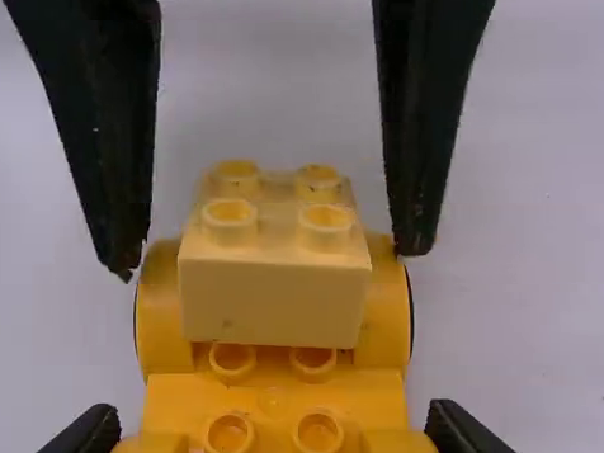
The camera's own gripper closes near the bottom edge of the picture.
Is the yellow block at (273, 250) less than 0.6in away from the gripper tips or not? No
